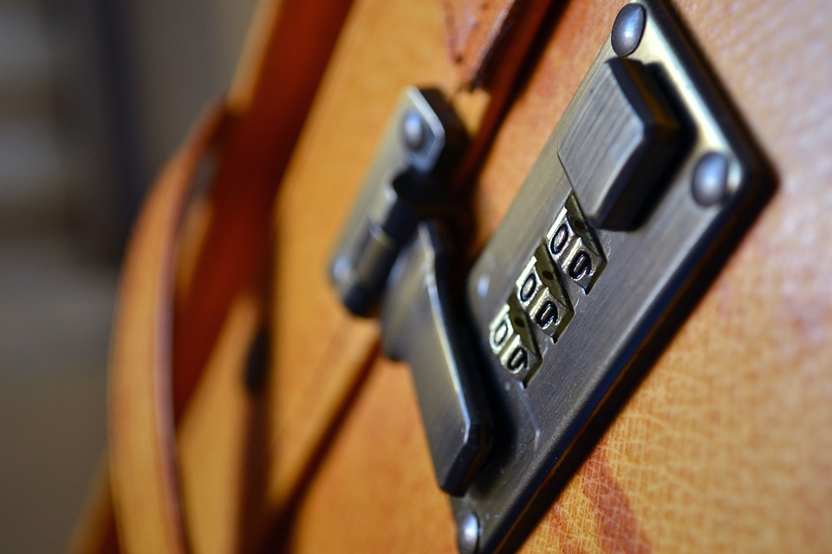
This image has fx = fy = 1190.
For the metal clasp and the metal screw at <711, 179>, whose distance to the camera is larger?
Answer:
metal clasp
